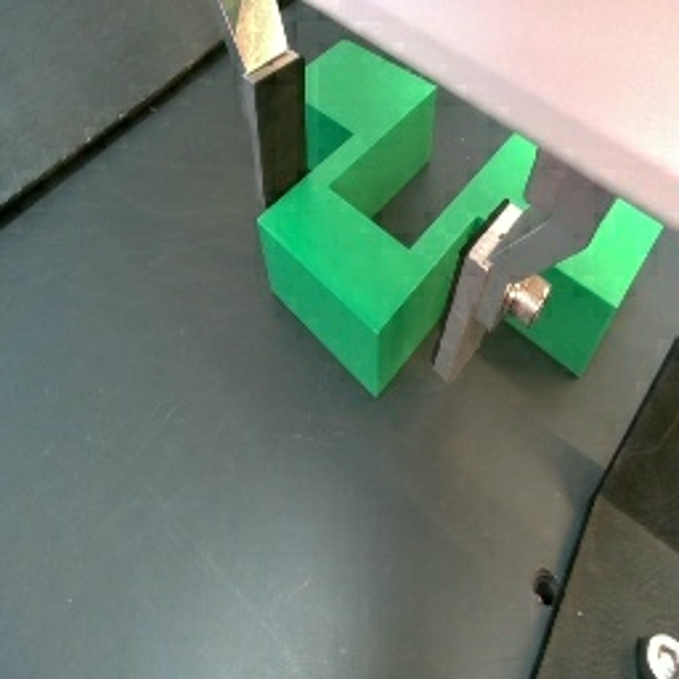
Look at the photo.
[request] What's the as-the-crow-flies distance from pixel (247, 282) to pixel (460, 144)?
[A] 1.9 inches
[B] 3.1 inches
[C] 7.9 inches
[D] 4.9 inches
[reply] D
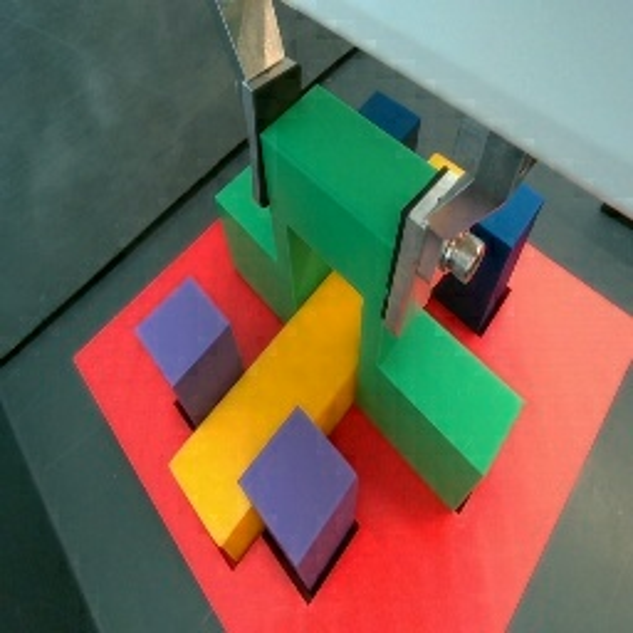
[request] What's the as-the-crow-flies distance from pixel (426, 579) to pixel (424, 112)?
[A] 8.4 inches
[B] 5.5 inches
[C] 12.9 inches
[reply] C
